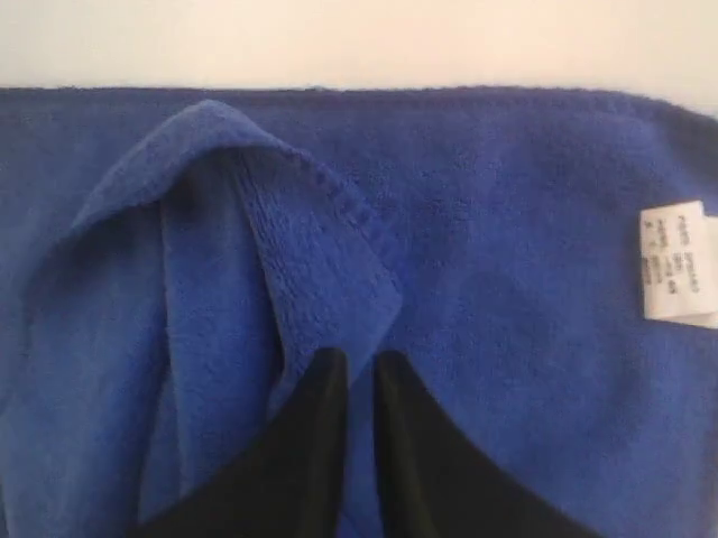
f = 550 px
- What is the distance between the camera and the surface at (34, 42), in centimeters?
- 21.0 cm
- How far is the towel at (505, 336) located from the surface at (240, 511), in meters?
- 0.092 m
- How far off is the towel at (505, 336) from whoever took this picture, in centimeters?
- 13.8 cm
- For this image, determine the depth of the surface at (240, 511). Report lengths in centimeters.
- 6.2 cm
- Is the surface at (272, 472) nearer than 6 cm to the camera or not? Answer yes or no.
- no
